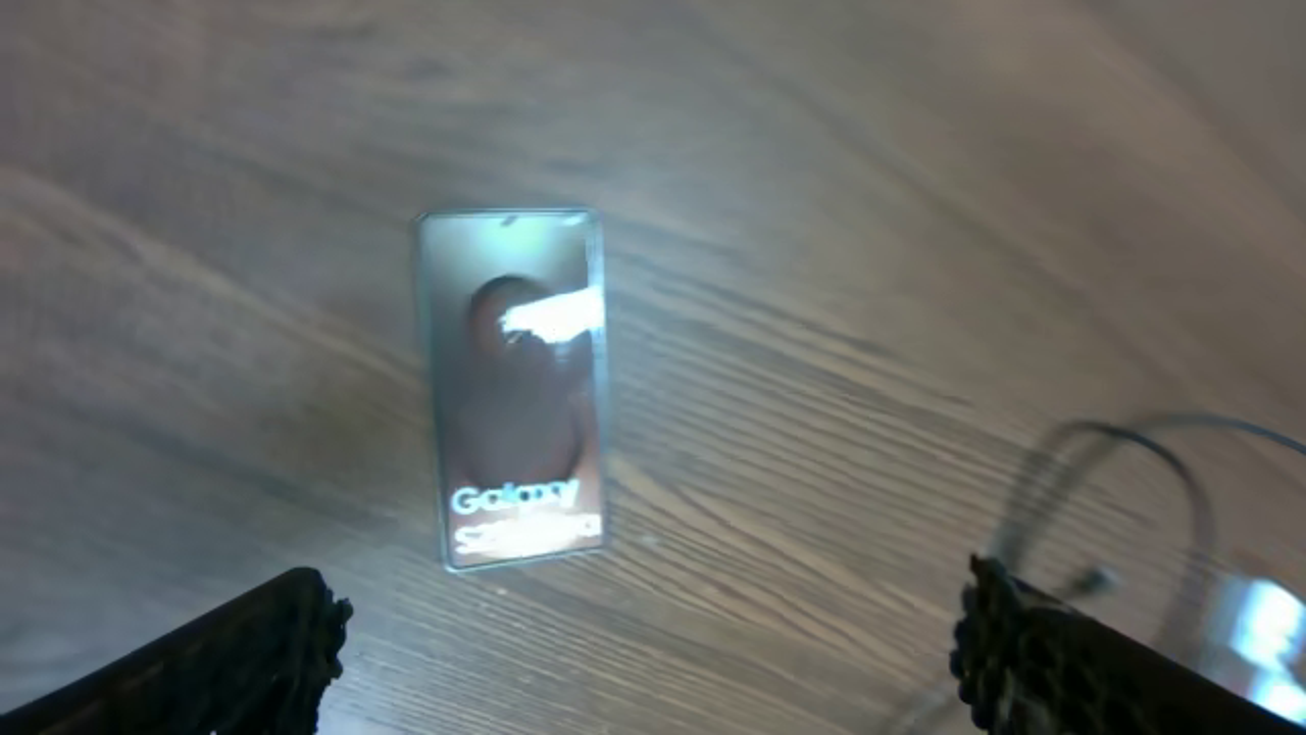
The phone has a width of 8 cm.
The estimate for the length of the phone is 16 cm.
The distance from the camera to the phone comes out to 30 cm.
